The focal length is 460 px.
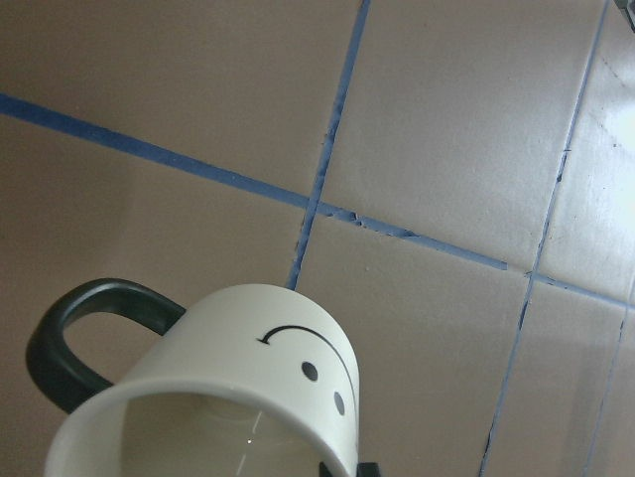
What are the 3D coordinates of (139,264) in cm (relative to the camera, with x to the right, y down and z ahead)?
(-11.6, 1.6, 30.0)

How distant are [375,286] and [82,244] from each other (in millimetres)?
258

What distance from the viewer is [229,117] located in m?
0.322

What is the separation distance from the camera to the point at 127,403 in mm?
140

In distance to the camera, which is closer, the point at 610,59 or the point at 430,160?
the point at 430,160

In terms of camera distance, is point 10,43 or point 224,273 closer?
point 10,43

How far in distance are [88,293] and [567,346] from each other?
74.2 centimetres

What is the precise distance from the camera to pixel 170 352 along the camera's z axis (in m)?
0.127

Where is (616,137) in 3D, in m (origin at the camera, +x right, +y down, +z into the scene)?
(0.465, -0.160, 0.713)

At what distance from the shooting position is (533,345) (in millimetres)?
651

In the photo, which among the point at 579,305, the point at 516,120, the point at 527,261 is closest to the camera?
the point at 516,120

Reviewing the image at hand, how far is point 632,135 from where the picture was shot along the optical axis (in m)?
0.749

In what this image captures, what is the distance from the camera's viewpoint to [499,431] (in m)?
0.631

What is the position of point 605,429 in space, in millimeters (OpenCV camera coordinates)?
(559, 367, 889)

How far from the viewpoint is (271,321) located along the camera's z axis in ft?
0.499

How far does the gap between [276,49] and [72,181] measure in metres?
0.167

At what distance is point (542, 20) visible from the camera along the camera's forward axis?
1.760 feet

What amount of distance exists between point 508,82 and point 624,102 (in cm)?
32.8

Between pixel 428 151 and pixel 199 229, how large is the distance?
0.245m

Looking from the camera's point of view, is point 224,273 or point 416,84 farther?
point 416,84

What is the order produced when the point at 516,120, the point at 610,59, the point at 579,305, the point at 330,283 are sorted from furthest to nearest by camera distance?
the point at 579,305
the point at 610,59
the point at 516,120
the point at 330,283

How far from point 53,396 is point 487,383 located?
1.847 feet

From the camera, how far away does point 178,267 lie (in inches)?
12.47
